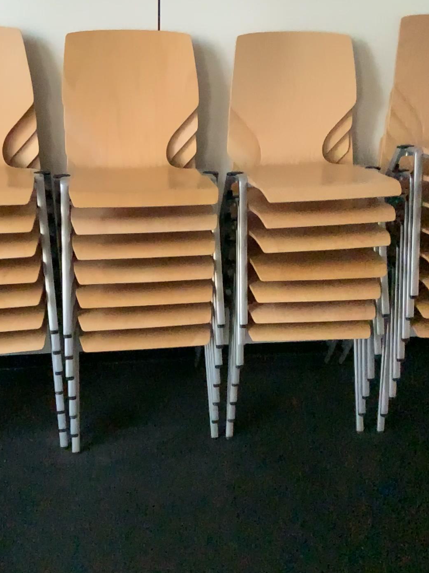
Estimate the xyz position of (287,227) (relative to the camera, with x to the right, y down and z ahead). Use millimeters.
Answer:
(216, -174, 1940)

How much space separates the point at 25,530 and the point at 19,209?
931 mm

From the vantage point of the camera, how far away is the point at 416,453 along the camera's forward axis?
7.55 feet

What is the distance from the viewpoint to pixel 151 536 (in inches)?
75.4

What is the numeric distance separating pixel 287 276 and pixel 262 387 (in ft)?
2.38

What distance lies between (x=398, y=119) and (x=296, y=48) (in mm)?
429

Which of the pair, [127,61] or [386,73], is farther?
[386,73]

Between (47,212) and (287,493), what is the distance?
1145mm

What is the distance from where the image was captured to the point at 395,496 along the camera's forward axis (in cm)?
211

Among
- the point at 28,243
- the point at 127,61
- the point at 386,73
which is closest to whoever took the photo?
the point at 28,243

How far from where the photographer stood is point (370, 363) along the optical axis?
2397 millimetres

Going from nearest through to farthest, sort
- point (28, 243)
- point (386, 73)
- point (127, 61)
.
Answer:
point (28, 243)
point (127, 61)
point (386, 73)

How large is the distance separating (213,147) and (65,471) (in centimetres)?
122

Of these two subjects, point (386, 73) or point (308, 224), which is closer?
point (308, 224)

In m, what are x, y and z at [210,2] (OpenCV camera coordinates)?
(-0.01, -0.93, 2.14)

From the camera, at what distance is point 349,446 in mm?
2314

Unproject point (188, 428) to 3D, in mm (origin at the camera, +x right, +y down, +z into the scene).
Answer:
(-93, 509, 2368)

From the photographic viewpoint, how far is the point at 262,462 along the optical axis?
87.5 inches

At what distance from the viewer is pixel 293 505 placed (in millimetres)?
2051

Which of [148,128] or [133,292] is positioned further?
[148,128]

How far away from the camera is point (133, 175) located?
6.27ft

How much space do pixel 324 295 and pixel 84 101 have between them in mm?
989

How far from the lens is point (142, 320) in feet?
6.55
